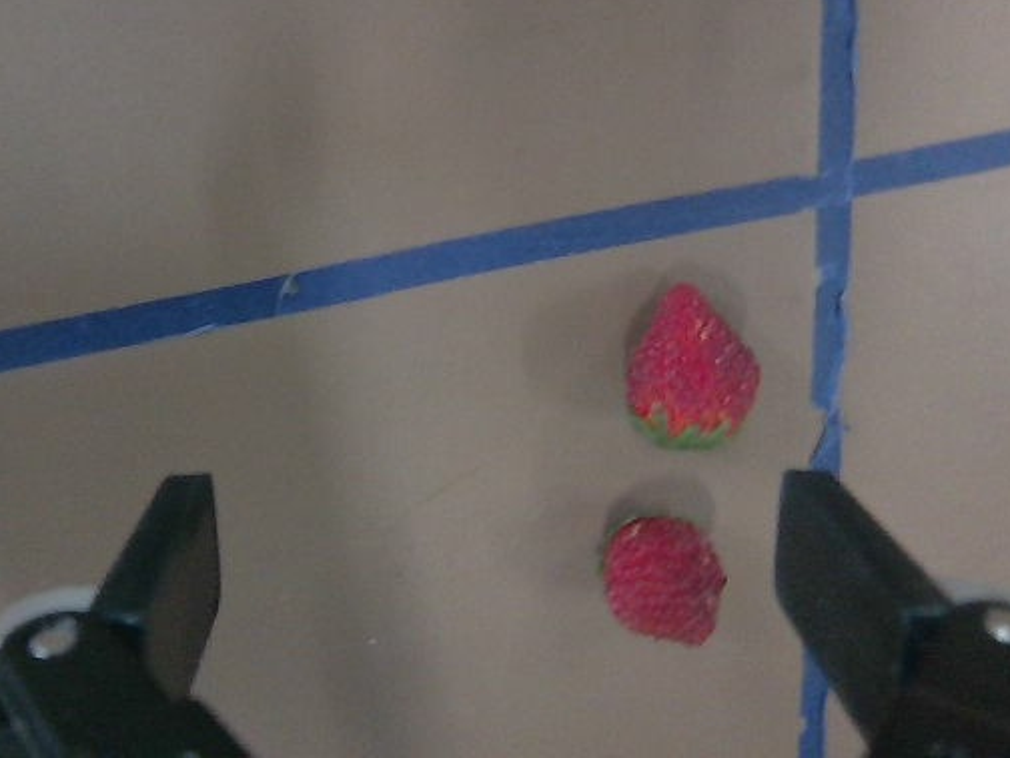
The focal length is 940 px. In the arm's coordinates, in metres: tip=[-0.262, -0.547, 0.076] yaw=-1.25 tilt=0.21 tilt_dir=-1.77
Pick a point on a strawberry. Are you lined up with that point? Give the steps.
Strawberry: pixel (694, 375)
Spot straight below the gripper: (423, 342)
Error right in the picture: about 0.060 m
Error up in the picture: about -0.005 m
Picture right, in the arm's axes = (cos(yaw), sin(yaw)) = (cos(-1.25), sin(-1.25)) = (0.315, -0.949)
Picture up, in the arm's axes = (-sin(yaw), cos(yaw)) = (0.949, 0.315)
Move = error right * picture right + error up * picture up = 0.060 * (0.315, -0.949) + (-0.005) * (0.949, 0.315) = (0.014, -0.059) m
Goal = tip + move = (-0.262, -0.547) + (0.014, -0.059) = (-0.248, -0.606) m
Distance to move = sqrt(0.014^2 + (-0.059)^2) = 0.061 m
Lined up (within 0.02 m)? 0.061 >= 0.02, so no
